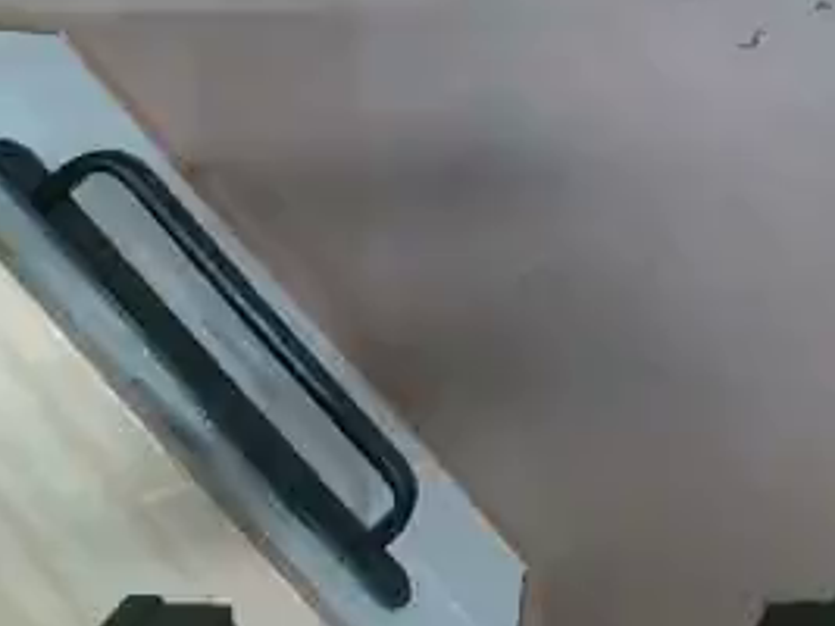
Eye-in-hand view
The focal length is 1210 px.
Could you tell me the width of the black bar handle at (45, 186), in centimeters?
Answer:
3.9 cm.
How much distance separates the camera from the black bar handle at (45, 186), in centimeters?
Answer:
39.2 cm.
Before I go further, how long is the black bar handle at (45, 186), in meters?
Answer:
0.167 m.
